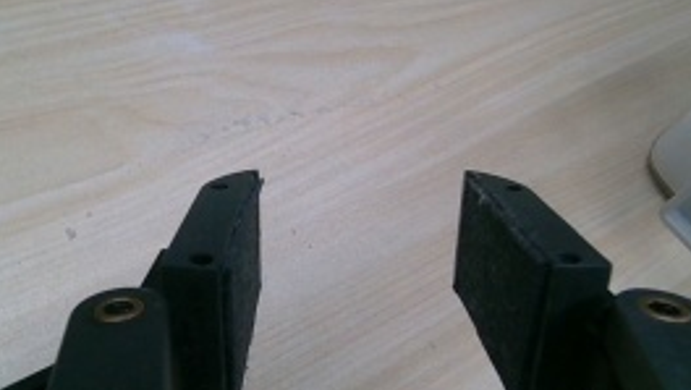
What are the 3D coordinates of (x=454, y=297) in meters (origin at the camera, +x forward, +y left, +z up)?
(0.178, -0.034, -0.032)

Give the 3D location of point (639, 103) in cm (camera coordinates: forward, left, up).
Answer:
(25.8, -13.1, 4.0)

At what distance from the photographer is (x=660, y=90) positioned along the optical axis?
0.876 ft

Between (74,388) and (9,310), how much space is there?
0.345 feet

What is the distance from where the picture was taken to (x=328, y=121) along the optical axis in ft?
0.682

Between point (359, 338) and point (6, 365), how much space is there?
9.3cm

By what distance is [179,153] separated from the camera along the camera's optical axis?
185mm

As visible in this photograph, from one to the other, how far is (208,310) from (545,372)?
0.050 meters

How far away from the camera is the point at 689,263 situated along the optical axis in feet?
0.690

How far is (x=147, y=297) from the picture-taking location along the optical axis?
0.246 feet

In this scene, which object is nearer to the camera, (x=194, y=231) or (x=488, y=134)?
(x=194, y=231)

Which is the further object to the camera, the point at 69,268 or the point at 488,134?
the point at 488,134

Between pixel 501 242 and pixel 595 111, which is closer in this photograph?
pixel 501 242

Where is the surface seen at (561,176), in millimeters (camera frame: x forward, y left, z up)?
(220, -82, 7)

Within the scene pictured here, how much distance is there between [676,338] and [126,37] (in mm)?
199

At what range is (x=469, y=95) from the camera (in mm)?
234

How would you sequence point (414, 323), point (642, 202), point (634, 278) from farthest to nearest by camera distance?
point (642, 202), point (634, 278), point (414, 323)

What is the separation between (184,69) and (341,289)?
0.329 ft

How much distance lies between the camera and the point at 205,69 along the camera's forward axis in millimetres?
208

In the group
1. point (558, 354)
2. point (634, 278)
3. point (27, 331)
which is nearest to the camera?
point (558, 354)

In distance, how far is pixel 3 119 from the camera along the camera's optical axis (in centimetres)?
17.7

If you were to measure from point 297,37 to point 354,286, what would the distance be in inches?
4.30

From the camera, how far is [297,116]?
0.206m
